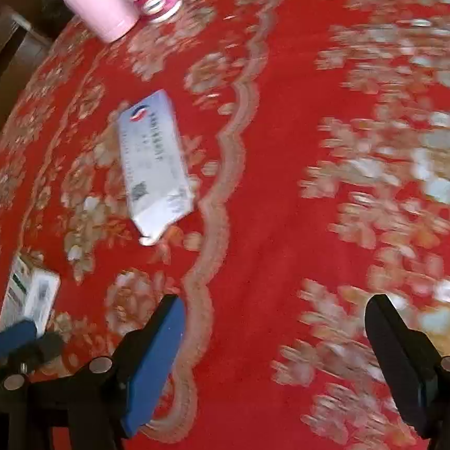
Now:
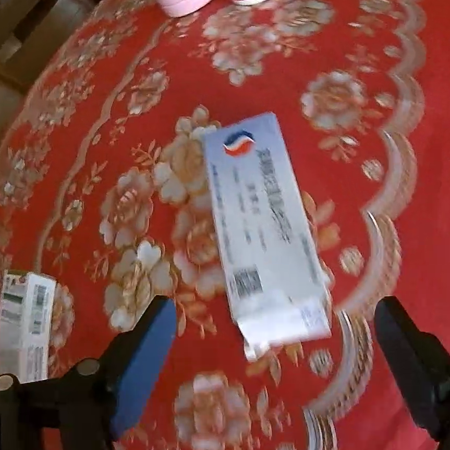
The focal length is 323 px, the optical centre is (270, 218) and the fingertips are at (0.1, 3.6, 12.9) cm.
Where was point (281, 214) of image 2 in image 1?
[159, 146]
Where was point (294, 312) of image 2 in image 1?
[164, 202]
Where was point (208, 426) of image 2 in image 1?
[127, 313]
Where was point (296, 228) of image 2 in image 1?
[167, 152]
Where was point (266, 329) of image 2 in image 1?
[149, 220]
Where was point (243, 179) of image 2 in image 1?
[140, 133]
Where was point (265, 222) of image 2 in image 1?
[150, 153]
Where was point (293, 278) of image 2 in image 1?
[163, 181]
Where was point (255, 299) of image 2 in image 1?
[143, 200]
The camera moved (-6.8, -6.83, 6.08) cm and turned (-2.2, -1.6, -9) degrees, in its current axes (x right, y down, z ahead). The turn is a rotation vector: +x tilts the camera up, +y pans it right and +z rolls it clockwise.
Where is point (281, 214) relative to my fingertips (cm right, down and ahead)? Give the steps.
Same point in image 1: (159, 146)
Lens distortion: too large to triangulate
Depth ~ 15.3 cm
Right of the camera = (x - centre x) * depth / focal length = (281 - 270) * 15.3 / 323 = 0.5 cm
Down from the camera = (y - centre y) * depth / focal length = (214 - 218) * 15.3 / 323 = -0.2 cm
From the fingertips = (right, down, depth) - fingertips = (0.5, -0.2, 15.3) - (0.1, 3.6, 12.9) = (0.4, -3.8, 2.4) cm
If I closed now, would that point be between the fingertips? no
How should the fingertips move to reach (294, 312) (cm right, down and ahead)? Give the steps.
Same point in image 1: (164, 202)
Lens distortion: small
Without the rotation = (164, 202) rotated by (2.2, 1.6, 9) degrees = (178, 174)
Disparity in y = 174 - 312 = -138 px
Pixels from centre = 174 - 218 = -44 px
Depth = (focal length * move down - pixels from centre * move ahead) / disparity = (323 * (-6.83) - (-44) * 6.08) / (-138) = (-2206.09 - (-267.52)) / (-138) = -1938.57 / (-138) = 14.0 cm
Right of the camera ~ 1.1 cm
Down from the camera ~ 4.3 cm
From the fingertips = (right, down, depth) - fingertips = (1.1, 4.3, 14.0) - (0.1, 3.6, 12.9) = (1.0, 0.7, 1.1) cm
If I closed now, would that point be between the fingertips? maybe
